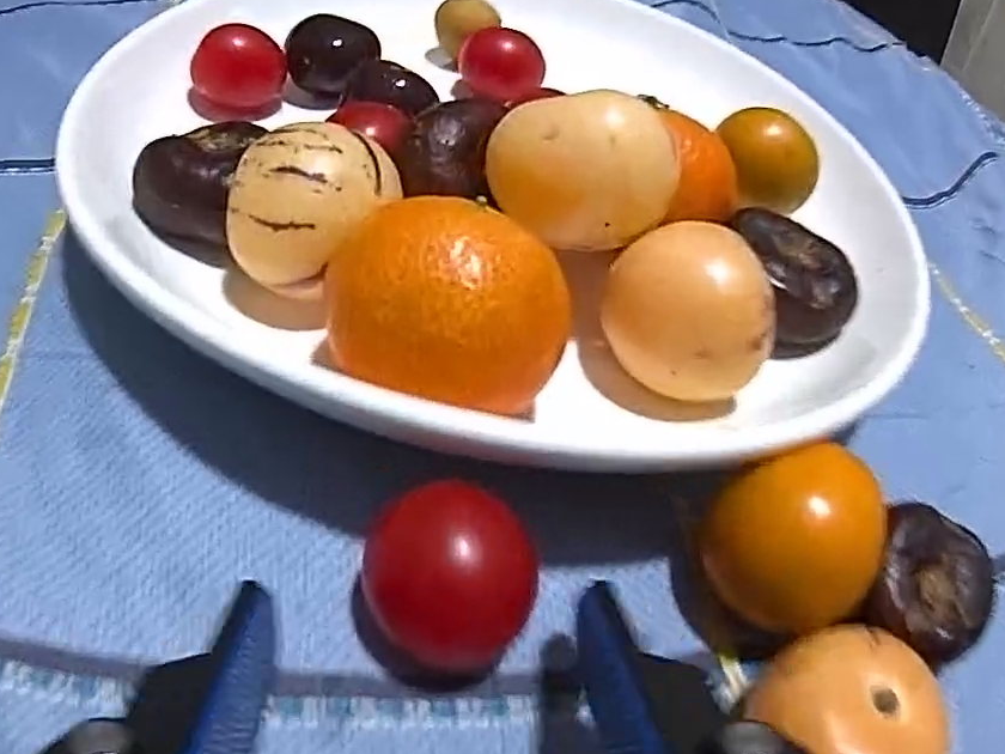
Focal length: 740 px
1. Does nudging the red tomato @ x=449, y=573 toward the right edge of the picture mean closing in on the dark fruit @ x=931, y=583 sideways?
Yes
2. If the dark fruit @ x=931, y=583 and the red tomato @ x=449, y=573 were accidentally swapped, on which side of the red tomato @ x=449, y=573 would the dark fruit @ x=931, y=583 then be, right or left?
Left
